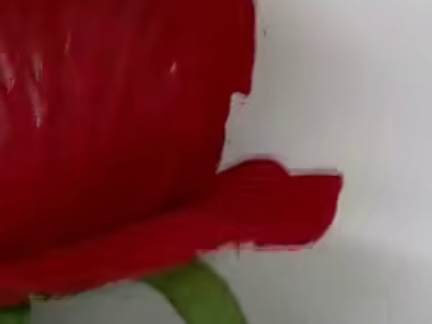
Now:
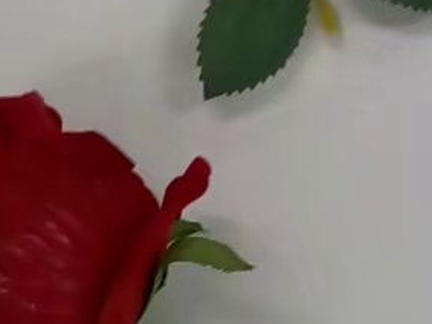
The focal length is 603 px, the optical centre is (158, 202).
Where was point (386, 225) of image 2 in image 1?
out of view
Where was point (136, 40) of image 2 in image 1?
out of view
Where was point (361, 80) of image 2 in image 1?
out of view
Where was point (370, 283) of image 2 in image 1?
out of view
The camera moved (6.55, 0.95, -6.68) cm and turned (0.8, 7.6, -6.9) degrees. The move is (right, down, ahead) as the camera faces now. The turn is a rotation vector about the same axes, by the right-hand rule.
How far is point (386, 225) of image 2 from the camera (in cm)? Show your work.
Match in image 1: out of view, so can't triangulate
Depth by eye ~ 17.7 cm
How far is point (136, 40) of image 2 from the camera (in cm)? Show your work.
Match in image 1: out of view, so can't triangulate
Depth by eye ~ 17.4 cm
